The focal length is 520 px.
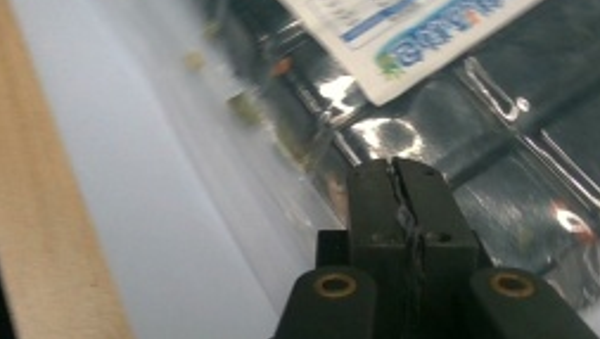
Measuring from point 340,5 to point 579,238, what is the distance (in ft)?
0.248

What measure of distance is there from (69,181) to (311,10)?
92mm

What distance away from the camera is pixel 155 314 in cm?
12.8

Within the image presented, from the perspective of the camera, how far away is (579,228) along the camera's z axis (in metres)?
0.096

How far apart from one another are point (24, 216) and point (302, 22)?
10.3 cm

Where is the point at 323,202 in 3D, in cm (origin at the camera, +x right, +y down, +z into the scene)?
(0.6, 0.7, 11.5)

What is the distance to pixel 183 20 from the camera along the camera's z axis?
15.8 cm

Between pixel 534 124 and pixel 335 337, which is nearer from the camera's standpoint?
pixel 335 337

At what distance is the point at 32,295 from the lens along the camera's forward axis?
0.152 metres

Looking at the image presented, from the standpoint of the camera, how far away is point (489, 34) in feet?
0.415

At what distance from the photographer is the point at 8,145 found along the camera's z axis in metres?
0.173

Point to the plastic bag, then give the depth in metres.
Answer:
(508, 67), 0.115 metres

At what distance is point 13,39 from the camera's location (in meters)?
0.189

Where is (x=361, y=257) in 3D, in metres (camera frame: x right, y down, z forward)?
(0.009, 0.013, 0.077)

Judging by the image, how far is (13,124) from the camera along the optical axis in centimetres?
17.6

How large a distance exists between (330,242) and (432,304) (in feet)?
0.068

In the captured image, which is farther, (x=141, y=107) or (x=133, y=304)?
(x=141, y=107)

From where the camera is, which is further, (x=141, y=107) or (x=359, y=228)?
(x=141, y=107)
